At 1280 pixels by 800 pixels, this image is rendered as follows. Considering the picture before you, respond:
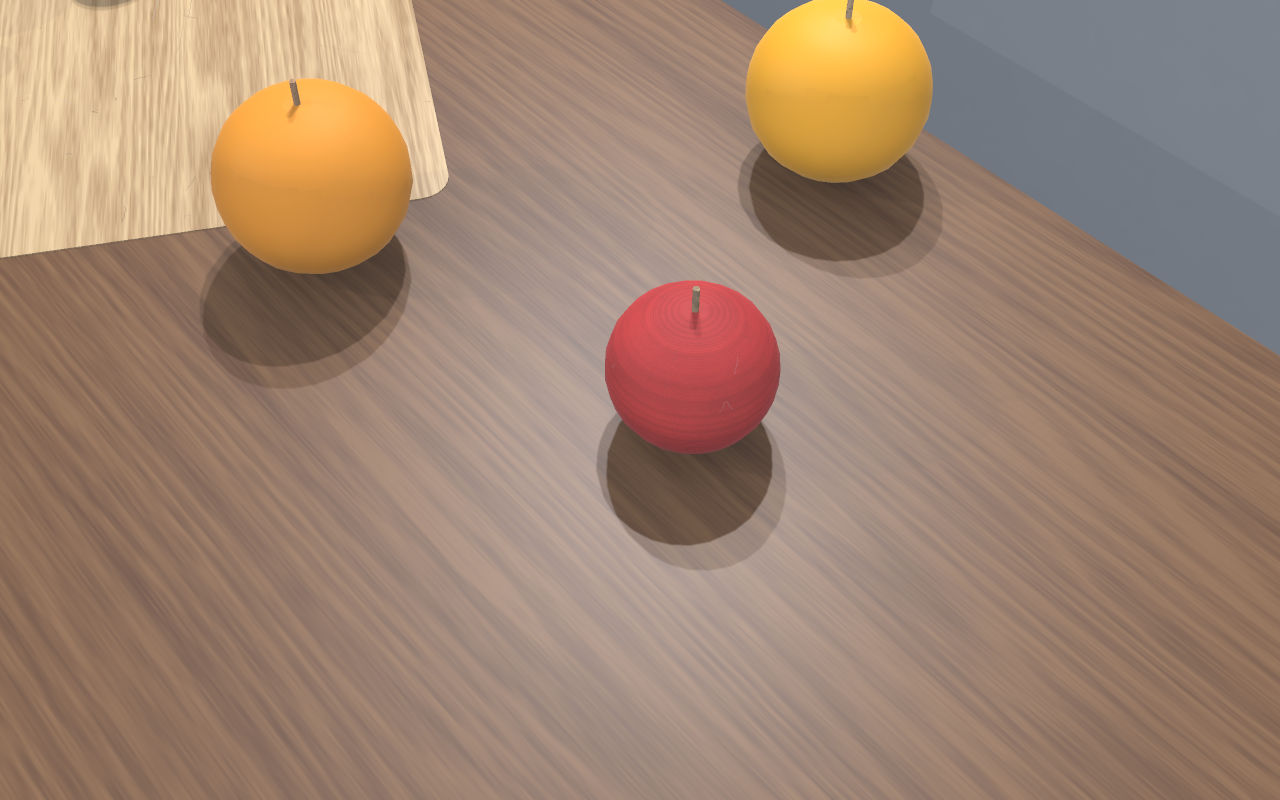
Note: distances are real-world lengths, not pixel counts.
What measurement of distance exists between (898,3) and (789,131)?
0.532 metres

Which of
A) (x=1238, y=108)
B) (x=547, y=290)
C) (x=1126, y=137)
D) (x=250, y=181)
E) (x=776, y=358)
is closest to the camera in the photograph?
(x=776, y=358)

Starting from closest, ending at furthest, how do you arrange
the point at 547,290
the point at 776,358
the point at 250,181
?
the point at 776,358 < the point at 250,181 < the point at 547,290

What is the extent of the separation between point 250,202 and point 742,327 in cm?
18.9

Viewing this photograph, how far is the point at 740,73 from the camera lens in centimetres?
66.0

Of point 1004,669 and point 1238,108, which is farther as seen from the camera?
point 1238,108

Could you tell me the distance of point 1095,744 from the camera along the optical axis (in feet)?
1.437

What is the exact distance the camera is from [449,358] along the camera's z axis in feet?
1.775

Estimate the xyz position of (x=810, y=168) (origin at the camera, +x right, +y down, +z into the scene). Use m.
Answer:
(0.070, -0.095, 0.582)

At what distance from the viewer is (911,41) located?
570mm

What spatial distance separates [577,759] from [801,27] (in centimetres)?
30.3

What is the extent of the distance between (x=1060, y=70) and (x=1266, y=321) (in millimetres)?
216

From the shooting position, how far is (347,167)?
0.523m

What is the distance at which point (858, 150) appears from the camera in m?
0.569

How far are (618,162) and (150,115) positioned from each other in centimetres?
21.2

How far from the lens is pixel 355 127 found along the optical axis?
0.528m

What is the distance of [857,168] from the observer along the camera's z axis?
22.78 inches

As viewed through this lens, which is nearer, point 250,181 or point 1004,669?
point 1004,669

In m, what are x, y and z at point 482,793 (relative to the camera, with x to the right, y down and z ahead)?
(-0.047, 0.118, 0.426)

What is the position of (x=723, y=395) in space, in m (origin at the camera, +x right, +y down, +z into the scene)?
(0.028, -0.002, 0.473)

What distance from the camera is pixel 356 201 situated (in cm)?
52.7

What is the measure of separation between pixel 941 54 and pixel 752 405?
0.645 m

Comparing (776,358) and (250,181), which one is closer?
(776,358)
